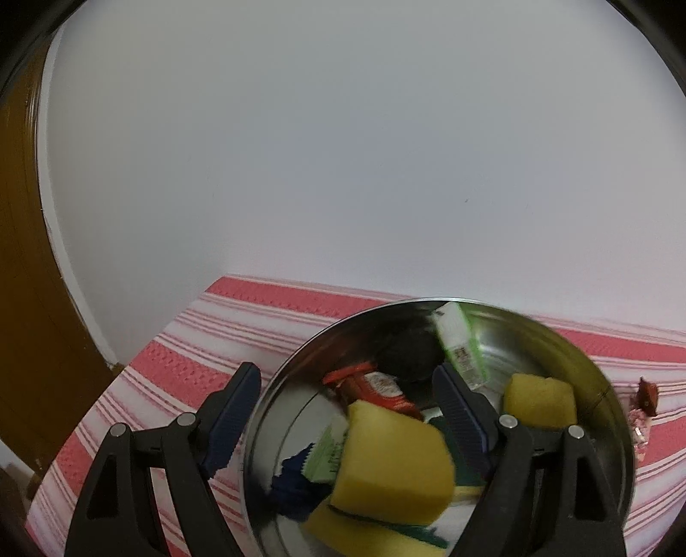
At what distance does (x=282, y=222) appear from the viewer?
1.192 feet

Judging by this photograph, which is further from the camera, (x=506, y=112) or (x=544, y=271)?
(x=544, y=271)

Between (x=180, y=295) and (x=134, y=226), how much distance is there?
0.201 meters

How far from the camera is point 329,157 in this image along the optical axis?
29.4cm

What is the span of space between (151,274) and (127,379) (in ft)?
1.282

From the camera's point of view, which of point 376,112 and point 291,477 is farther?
point 376,112

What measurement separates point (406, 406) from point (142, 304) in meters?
0.756

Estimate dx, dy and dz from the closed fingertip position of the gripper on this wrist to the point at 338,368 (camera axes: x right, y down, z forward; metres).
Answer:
(-0.004, 0.030, 0.087)

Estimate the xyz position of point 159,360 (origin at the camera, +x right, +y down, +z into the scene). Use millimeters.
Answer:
(-220, 81, 251)

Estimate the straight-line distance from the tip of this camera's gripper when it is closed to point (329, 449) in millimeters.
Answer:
61

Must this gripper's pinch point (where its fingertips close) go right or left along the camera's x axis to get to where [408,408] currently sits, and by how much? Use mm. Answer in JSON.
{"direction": "right", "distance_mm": 48}

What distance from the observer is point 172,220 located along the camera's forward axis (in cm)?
41.0

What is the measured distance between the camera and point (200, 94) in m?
0.263

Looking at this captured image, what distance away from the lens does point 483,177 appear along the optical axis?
26.1cm

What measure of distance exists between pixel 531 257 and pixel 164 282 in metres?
0.711

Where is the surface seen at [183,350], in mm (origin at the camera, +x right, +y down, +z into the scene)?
(-191, 70, 268)

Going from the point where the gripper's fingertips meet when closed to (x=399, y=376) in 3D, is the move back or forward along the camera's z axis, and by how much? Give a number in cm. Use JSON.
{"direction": "forward", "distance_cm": 7.6}

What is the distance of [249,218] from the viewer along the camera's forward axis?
371 mm

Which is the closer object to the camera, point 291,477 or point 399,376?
point 291,477

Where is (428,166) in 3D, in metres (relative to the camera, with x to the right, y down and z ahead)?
(0.099, -0.147, 0.273)

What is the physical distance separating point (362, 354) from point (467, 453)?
15.7cm

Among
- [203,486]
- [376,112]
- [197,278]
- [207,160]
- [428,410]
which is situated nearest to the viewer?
[203,486]

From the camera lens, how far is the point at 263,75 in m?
0.238

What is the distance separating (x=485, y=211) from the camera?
11.23 inches

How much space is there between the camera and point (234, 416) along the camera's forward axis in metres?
0.080

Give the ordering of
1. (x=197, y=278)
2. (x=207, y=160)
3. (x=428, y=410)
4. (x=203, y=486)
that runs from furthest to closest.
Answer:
1. (x=197, y=278)
2. (x=207, y=160)
3. (x=428, y=410)
4. (x=203, y=486)

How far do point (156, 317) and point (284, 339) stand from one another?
1.843 feet
